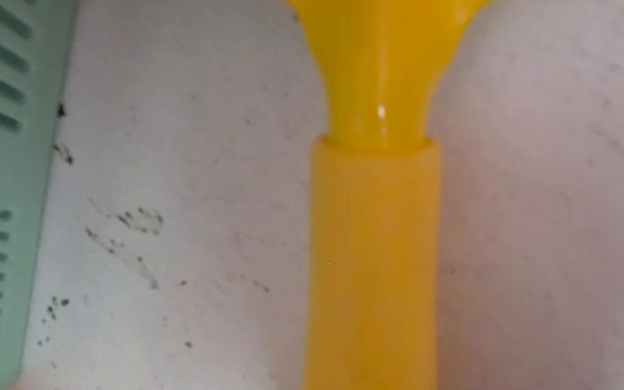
[request] Is it the case that the spot at pixel x=51, y=77 lies farther from the camera than the spot at pixel x=563, y=31? Answer yes or no.
[reply] Yes
[request] i need the depth for the spot at pixel x=292, y=307
Report lengths in m.
[reply] 0.098 m
[request] Quick one: depth of the spot at pixel x=74, y=375, in m?
[reply] 0.147 m
